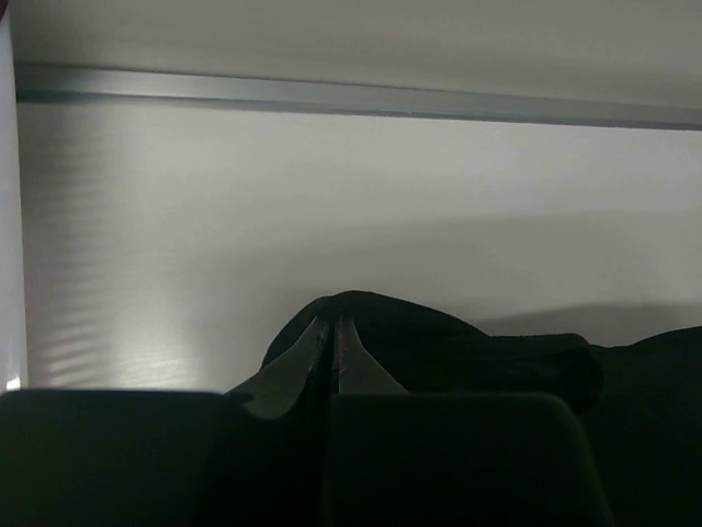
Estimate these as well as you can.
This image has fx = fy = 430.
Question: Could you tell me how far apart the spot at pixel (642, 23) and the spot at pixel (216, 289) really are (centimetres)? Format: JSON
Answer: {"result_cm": 43.7}

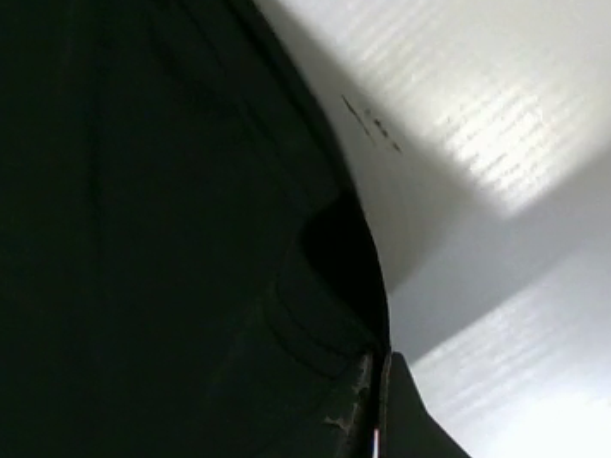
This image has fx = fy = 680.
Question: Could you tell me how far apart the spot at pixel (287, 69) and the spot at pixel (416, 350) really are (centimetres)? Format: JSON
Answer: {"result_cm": 9.0}

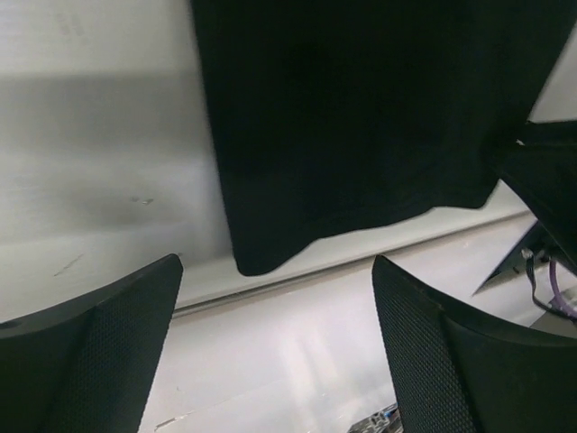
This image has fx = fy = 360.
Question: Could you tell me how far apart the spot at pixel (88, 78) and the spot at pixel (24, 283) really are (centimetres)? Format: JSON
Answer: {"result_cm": 9.4}

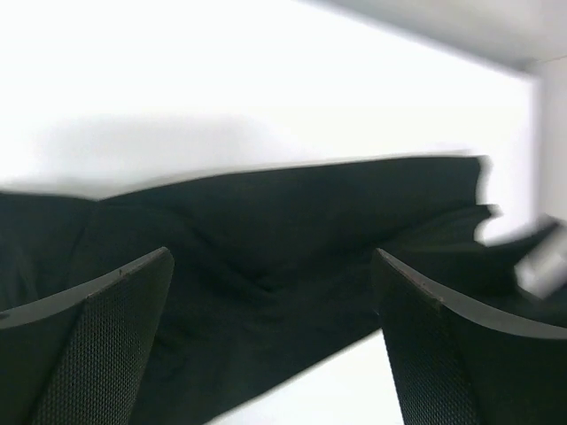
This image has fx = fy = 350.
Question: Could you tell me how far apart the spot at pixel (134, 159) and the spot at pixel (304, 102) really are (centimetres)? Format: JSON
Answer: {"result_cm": 17.3}

